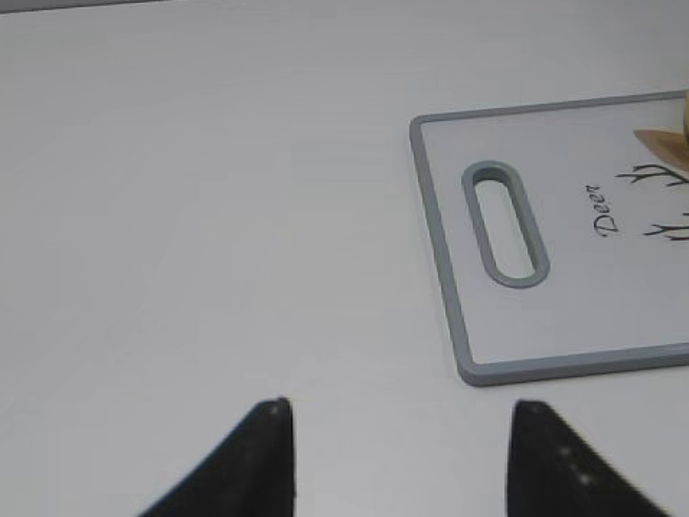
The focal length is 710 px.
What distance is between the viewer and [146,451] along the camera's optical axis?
37.0 centimetres

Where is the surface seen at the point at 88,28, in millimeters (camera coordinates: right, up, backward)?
(-222, 201, -637)

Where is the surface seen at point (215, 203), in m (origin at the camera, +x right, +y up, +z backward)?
(-0.087, 0.037, -0.485)

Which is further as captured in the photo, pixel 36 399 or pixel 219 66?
pixel 219 66

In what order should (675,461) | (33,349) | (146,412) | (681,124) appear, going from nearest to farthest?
(675,461) < (146,412) < (33,349) < (681,124)

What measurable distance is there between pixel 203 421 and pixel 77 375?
81 mm

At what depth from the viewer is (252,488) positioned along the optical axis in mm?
90

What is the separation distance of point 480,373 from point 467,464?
0.05 m

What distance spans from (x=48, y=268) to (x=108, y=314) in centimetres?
5.9

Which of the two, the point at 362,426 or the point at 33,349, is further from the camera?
the point at 33,349

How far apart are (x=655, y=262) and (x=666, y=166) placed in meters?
0.09

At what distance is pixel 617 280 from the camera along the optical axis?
412 millimetres

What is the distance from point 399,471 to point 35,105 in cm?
40.9

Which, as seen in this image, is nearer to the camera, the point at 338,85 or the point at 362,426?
the point at 362,426

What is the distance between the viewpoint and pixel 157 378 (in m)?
0.40

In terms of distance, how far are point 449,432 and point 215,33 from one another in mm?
417

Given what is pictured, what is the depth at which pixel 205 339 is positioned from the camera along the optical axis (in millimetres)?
413

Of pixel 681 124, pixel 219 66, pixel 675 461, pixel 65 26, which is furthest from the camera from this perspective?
pixel 65 26

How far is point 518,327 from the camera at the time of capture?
394mm

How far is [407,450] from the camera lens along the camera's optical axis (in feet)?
1.18

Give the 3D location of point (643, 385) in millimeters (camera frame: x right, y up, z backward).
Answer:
(162, -69, -375)

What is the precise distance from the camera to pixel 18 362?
0.41 metres

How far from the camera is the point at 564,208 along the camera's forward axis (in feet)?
1.49
